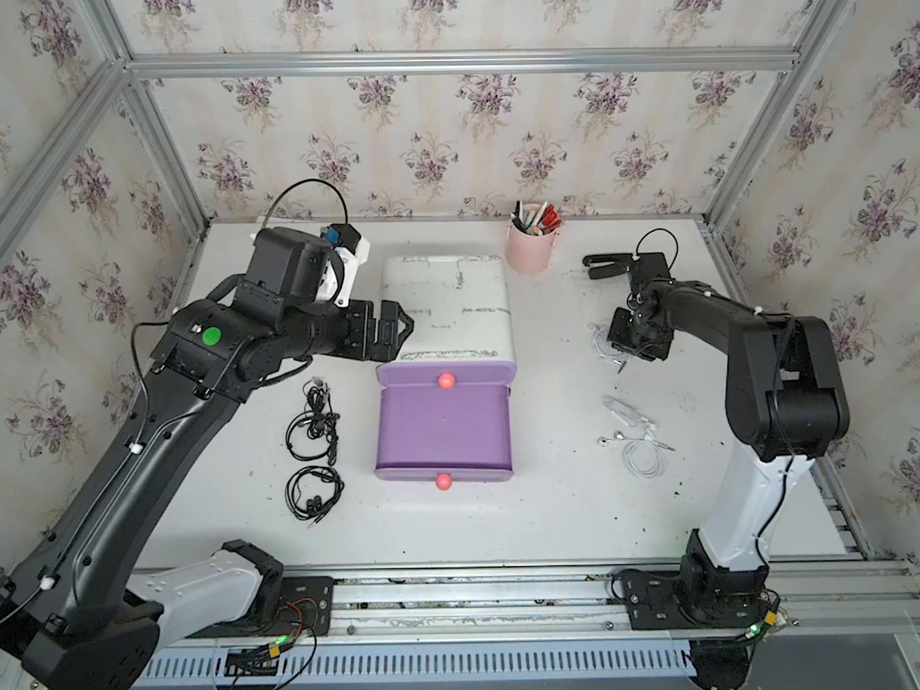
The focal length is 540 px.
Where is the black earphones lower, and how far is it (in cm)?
(309, 491), 85.1 cm
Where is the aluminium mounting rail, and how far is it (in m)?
(513, 607), 0.758 m
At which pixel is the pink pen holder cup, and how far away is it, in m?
(532, 231), 1.044 m
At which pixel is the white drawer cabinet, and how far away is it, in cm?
(458, 307), 79.5 cm
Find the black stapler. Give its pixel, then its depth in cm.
(598, 265), 111.8 cm
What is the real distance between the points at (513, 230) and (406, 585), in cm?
63.7
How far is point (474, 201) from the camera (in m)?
1.252
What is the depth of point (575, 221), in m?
1.271
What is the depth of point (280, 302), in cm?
47.7
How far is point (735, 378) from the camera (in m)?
0.562
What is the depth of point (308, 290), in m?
0.506
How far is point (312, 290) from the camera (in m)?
0.512
